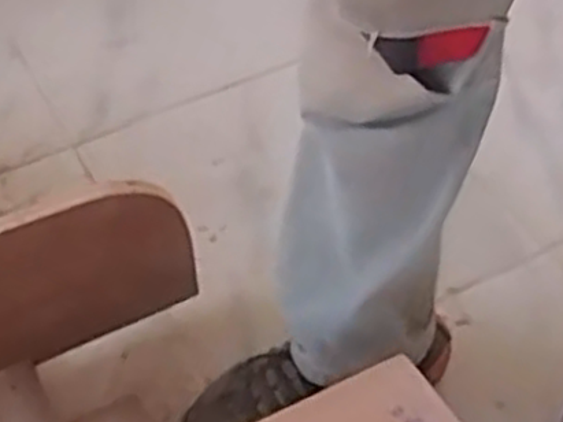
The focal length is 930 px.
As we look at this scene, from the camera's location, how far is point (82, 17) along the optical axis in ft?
4.261

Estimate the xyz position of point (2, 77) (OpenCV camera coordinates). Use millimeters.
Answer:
(-381, -182, 1249)

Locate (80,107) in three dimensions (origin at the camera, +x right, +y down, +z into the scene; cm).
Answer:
(-26.1, -13.4, 119.3)

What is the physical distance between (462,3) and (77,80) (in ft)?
2.280

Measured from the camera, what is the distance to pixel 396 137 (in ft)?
2.588

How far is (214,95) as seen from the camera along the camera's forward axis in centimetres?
118.7

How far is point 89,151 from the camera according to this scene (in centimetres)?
115.1

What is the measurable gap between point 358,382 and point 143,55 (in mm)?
680

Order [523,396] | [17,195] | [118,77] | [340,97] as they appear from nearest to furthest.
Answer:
1. [340,97]
2. [523,396]
3. [17,195]
4. [118,77]

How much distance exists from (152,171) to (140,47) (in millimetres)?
218

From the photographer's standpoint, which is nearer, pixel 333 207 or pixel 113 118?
pixel 333 207

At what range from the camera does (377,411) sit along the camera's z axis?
697 millimetres

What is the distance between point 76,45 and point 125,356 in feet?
1.636

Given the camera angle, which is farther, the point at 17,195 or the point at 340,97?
the point at 17,195

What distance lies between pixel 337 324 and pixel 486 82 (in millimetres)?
233

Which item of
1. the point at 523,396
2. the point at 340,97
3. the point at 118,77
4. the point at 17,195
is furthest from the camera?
the point at 118,77

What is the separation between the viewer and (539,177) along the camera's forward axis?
120.2 centimetres

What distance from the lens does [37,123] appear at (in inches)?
46.62

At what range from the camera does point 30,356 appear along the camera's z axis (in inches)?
36.65

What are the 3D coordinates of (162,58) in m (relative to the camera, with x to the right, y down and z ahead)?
(-0.160, -0.206, 1.242)

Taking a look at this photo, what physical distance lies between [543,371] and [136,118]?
572mm

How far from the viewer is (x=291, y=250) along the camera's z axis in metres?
0.825

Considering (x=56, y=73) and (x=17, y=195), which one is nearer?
(x=17, y=195)
